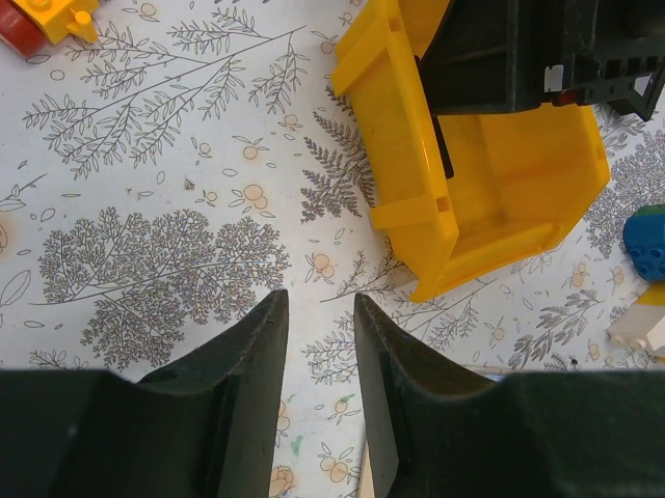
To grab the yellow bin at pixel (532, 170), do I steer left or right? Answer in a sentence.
Measured against the claw, the yellow bin at pixel (532, 170) lies right.
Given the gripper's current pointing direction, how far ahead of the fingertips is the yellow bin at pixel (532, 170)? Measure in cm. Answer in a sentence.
The yellow bin at pixel (532, 170) lies ahead of the gripper tips, along the gripper axis, by 13.5 centimeters.
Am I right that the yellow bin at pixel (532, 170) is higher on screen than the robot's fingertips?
Yes.
